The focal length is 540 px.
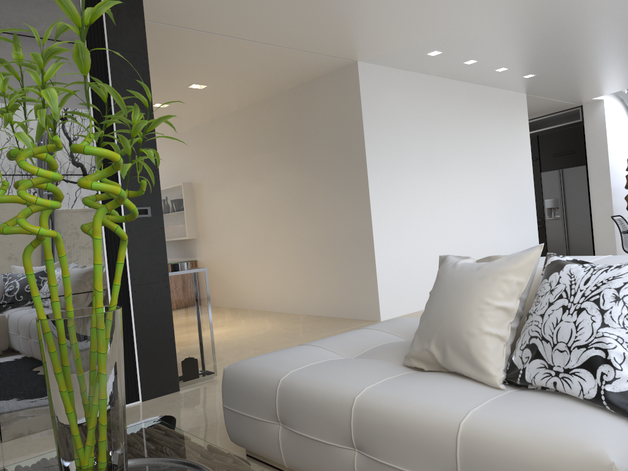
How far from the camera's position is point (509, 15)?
5049 mm

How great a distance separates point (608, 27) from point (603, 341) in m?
5.21

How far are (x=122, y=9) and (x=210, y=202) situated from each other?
487 centimetres

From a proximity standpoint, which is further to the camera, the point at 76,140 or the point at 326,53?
the point at 326,53

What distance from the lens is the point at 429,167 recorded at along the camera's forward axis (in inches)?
268

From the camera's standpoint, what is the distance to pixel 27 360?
3.33 meters

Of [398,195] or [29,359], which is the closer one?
[29,359]

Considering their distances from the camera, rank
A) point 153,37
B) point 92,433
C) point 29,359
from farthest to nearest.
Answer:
point 153,37
point 29,359
point 92,433

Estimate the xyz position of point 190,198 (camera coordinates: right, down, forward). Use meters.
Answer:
(-2.03, -0.61, 8.94)

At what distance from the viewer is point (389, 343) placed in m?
2.80

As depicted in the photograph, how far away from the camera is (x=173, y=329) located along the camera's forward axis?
3976 mm

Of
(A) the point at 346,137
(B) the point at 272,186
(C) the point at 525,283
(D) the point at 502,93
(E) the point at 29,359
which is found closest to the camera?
(C) the point at 525,283

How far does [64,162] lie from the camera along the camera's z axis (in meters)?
3.54

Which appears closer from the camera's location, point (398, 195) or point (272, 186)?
point (398, 195)

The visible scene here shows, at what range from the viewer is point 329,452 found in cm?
211

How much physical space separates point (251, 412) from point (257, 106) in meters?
5.63

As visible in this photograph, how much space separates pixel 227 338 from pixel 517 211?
15.9 feet

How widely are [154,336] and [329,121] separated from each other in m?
3.54

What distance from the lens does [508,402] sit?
175 cm

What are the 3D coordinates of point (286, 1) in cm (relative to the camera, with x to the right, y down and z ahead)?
(-22, -185, 429)

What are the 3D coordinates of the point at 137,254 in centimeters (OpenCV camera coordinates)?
(-124, 13, 383)

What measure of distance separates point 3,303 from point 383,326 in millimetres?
2299

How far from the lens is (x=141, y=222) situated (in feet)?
12.7
